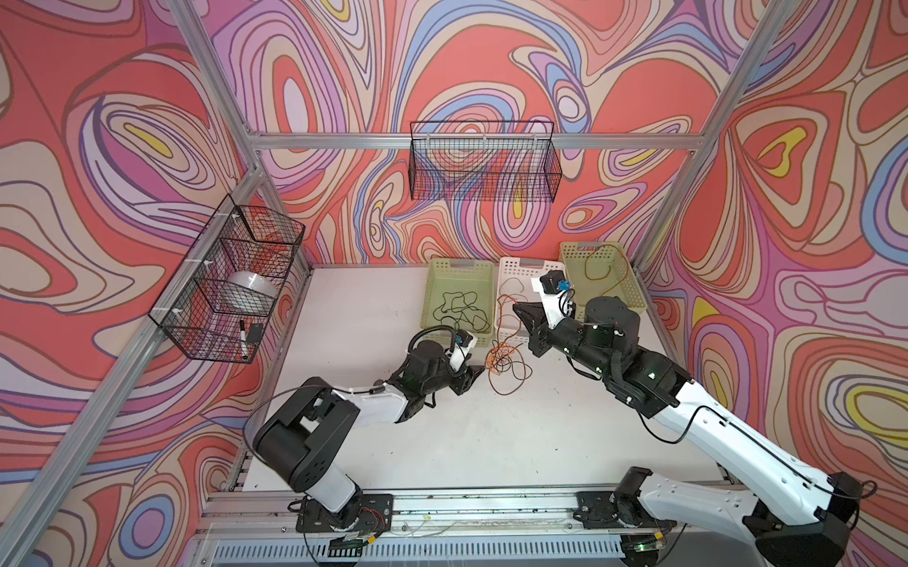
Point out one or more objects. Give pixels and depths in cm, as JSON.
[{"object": "aluminium base rail", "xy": [224, 514], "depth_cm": 74.8}, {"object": "white bowl in wire basket", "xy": [245, 289], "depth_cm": 70.8}]
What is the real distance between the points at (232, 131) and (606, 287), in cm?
114.7
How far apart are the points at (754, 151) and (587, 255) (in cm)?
52.8
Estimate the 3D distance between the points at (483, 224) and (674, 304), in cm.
65.2
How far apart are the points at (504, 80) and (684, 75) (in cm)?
43.0
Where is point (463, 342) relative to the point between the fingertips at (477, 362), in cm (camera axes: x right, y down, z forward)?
-3.8, -6.4, -11.6
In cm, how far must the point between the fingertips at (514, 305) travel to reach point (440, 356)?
18.7
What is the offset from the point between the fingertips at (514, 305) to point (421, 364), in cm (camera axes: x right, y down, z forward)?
-18.2, 11.7, 2.5
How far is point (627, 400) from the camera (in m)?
0.48
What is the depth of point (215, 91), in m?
0.80
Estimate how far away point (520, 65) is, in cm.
82.7
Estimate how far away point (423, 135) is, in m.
0.91
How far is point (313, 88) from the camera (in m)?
0.84
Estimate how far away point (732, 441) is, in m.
0.43
